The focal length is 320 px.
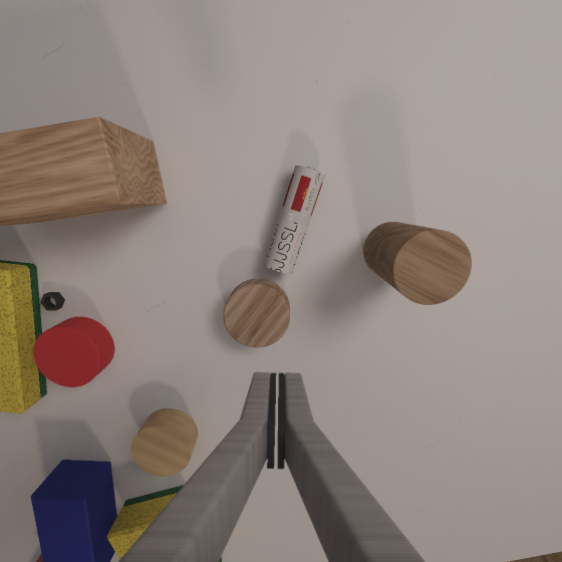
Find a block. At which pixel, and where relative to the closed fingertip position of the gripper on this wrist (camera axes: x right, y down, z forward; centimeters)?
[75,172], offset (-10.2, -9.9, 3.1)

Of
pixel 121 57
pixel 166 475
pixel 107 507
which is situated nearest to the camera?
pixel 121 57

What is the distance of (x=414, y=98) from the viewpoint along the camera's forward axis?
0.209 m

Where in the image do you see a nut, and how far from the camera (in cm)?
[48,302], 24.5 cm

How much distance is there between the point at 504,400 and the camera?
261mm

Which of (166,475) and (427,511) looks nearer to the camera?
(166,475)

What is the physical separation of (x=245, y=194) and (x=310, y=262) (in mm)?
68

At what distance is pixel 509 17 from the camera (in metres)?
0.198

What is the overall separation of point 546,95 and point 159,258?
28.4 centimetres

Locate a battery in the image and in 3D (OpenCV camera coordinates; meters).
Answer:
(294, 219), at (0.009, -0.040, 0.209)

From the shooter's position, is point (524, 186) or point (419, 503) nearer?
point (524, 186)

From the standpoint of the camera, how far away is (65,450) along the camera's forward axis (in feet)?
0.922

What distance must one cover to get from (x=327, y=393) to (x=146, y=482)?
0.184 metres

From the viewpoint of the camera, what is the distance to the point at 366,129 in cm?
21.5

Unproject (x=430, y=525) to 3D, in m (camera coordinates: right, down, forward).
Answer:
(0.137, 0.224, 0.293)

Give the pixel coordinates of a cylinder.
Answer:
[257, 313]

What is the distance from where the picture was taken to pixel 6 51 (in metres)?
0.207

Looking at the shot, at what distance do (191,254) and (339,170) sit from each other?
122 millimetres

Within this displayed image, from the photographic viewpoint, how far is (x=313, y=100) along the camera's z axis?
0.211 metres

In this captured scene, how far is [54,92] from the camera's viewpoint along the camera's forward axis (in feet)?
0.698

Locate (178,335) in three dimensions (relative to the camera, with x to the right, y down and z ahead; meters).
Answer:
(-0.081, 0.043, 0.253)
